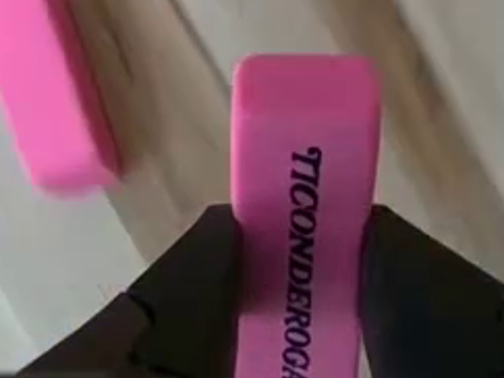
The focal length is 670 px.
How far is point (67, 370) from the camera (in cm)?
6.0
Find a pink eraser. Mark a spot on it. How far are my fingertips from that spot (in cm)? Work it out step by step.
Where the fingertips would meet: at (297, 250), depth ~ 11.0 cm
Pink eraser: at (297, 198), depth ~ 9.3 cm
Forward = object depth - fingertip depth = 9.3 - 11.0 = -1.7 cm
Right of the fingertips ~ -0.2 cm
Down from the fingertips ~ -1.0 cm
Total distance = sqrt(forward**2 + right**2 + down**2) = sqrt((-1.7)**2 + (-0.2)**2 + (-1.0)**2) = 2.0 cm
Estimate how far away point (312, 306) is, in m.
0.097
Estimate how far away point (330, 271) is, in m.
0.096
